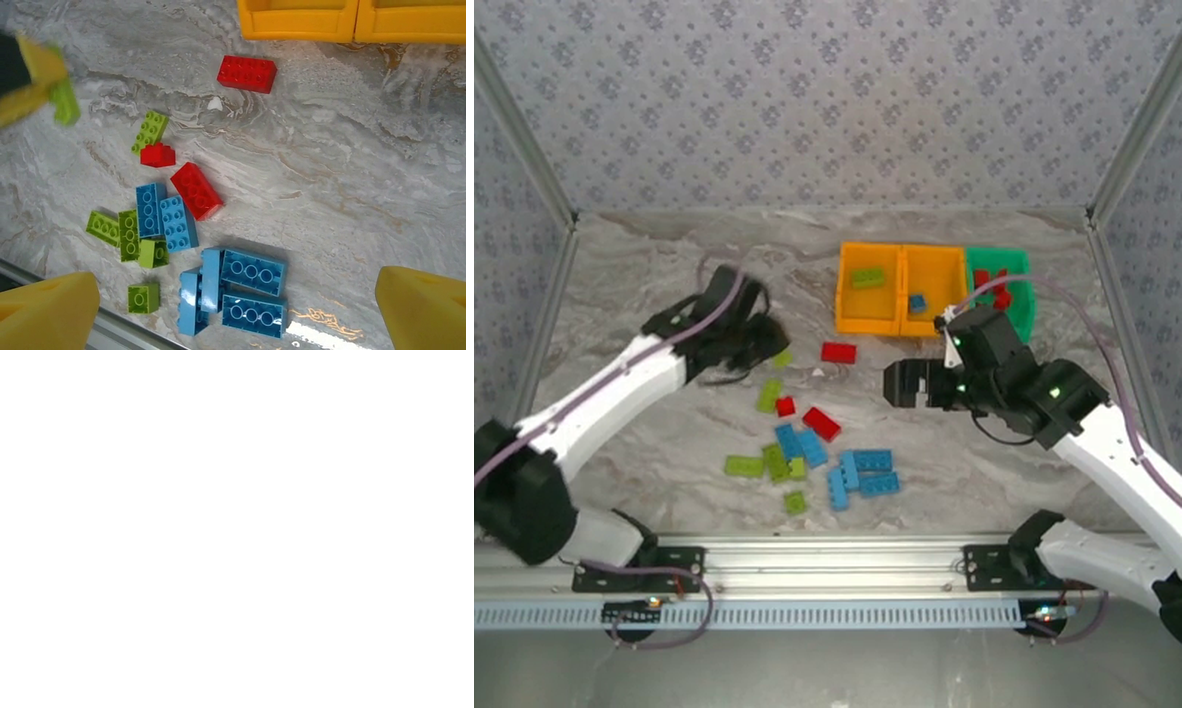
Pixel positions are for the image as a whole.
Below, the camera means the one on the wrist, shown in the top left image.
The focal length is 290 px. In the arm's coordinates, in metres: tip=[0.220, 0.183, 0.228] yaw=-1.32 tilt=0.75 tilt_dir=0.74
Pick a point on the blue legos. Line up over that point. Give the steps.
Blue legos: pixel (247, 280)
Spot straight below the gripper: (321, 248)
Gap right in the image ≈ -0.075 m
Gap up in the image ≈ -0.031 m
Image right, in the arm's axes = (cos(yaw), sin(yaw)) = (cos(-1.32), sin(-1.32)) = (0.248, -0.969)
Image up, in the arm's axes = (-sin(yaw), cos(yaw)) = (0.969, 0.248)
Move = gap right × image right + gap up × image up = -0.075 × (0.248, -0.969) + (-0.031) × (0.969, 0.248) = (-0.049, 0.065) m
Target = tip + move = (0.220, 0.183) + (-0.049, 0.065) = (0.171, 0.248) m
Distance to move = √((-0.049)² + 0.065²) = 0.081 m
Lined up before moving (within 0.02 m)? 0.081 ≥ 0.02, so no
